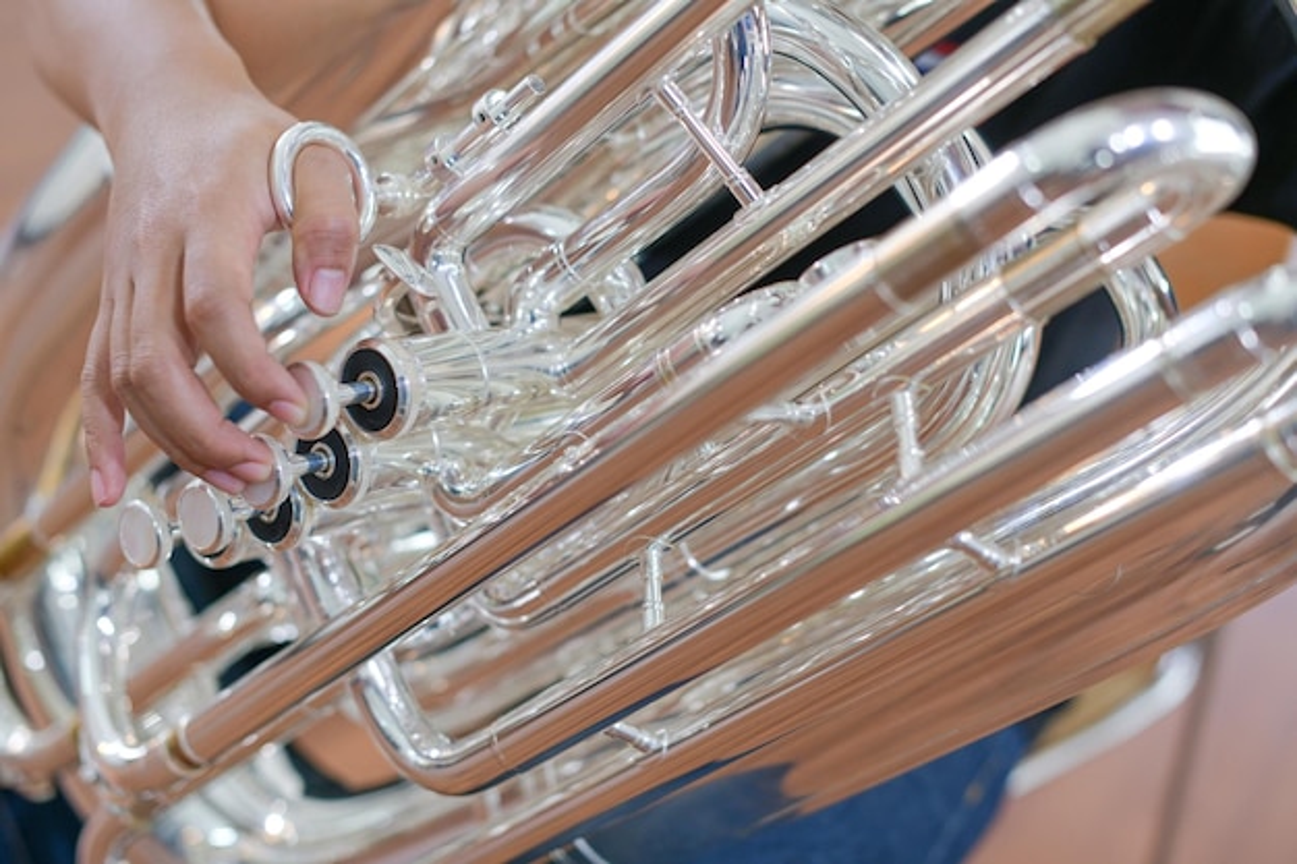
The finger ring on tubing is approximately 4 cm in width.
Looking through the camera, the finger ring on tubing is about 78 cm away.
